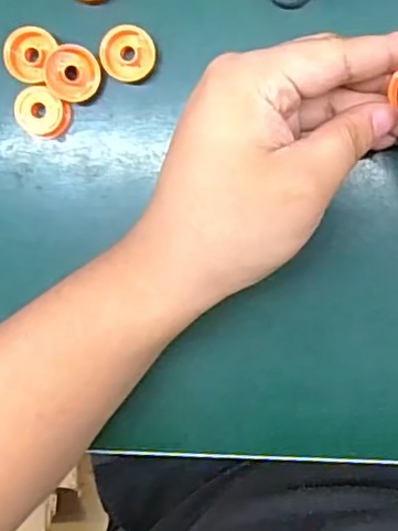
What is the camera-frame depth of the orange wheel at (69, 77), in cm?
30.5
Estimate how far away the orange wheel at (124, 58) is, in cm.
31.0
